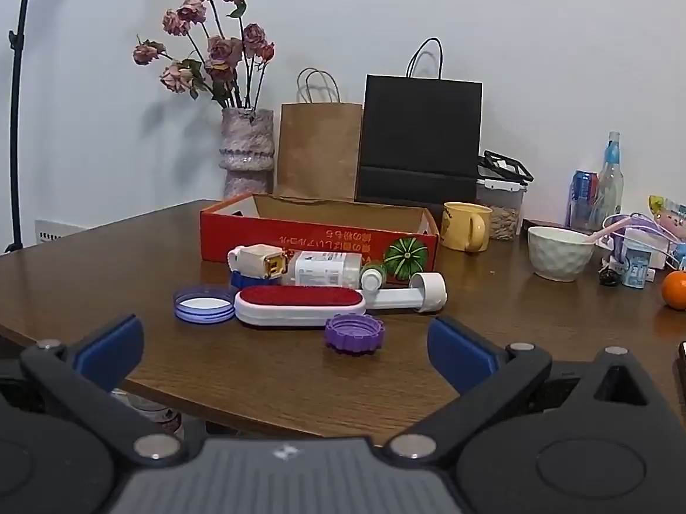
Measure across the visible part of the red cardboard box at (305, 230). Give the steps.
True size ~ 32.2 cm
Edges: (200, 226), (438, 236)
Apparent size = sqrt((438 - 200)**2 + (236 - 226)**2) = 238 px
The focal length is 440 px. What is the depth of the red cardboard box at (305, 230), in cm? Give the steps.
Depth = focal length * true size / apparent size = 440 * 32.2 / 238 = 59.5 cm
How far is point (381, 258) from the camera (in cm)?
55.3
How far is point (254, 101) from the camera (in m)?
1.071
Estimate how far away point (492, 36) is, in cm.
86.4
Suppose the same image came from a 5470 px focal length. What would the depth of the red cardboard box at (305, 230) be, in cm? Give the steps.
Depth = focal length * true size / apparent size = 5470 * 32.2 / 238 = 740.1 cm
